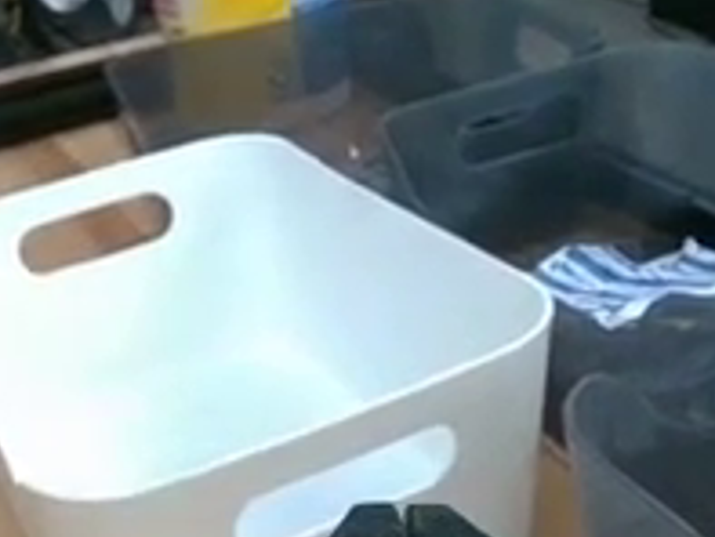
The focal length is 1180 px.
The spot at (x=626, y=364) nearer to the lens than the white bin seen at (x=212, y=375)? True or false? true
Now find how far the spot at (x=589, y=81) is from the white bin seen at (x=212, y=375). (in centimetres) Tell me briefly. Just about 19.1 cm.
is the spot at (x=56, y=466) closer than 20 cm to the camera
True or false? false
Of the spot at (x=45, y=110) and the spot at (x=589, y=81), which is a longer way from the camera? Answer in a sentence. The spot at (x=45, y=110) is deeper.
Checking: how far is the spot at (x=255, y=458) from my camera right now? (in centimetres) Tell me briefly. 24.4 cm or so.
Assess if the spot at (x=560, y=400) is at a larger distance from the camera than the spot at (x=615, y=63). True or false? false
